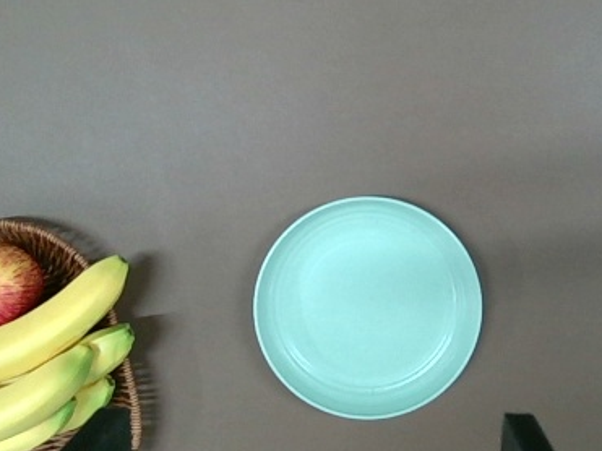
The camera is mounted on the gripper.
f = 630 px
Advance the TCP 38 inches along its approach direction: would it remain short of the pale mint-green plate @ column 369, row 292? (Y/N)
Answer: N
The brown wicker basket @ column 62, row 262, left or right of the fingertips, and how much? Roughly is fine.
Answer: Left 10 inches
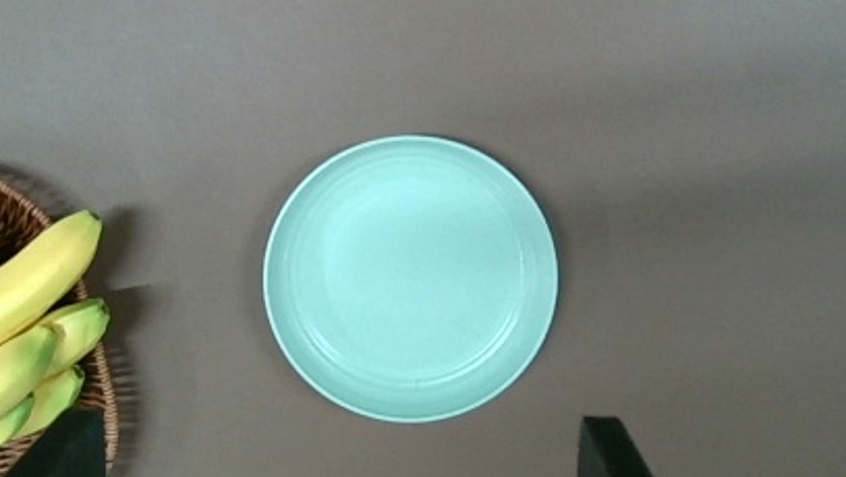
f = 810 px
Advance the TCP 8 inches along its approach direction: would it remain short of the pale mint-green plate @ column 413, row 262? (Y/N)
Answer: Y
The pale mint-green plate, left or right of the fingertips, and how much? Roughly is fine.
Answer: Right 1 inch
